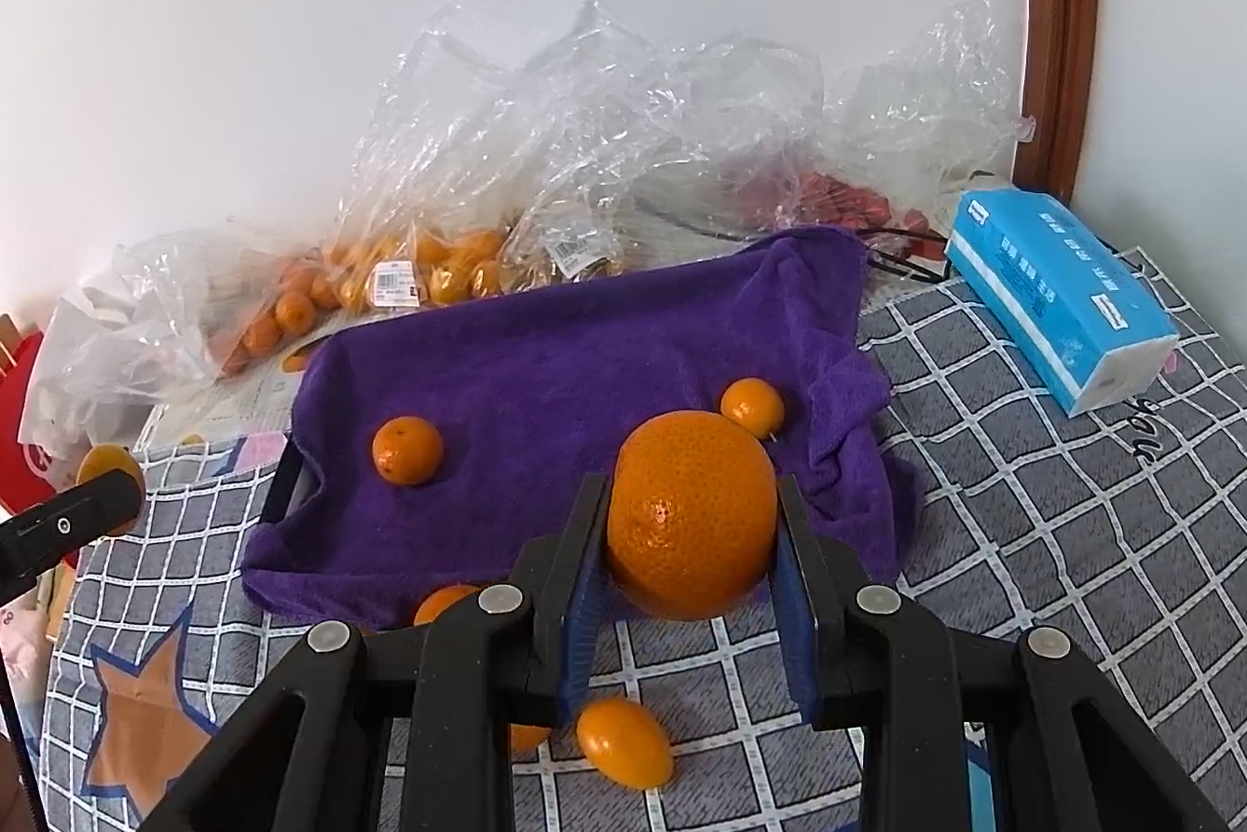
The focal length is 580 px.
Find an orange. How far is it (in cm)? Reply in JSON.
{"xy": [691, 525], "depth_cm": 9.4}
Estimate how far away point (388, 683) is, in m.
0.06
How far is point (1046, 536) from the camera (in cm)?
22.4
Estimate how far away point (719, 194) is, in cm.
38.4
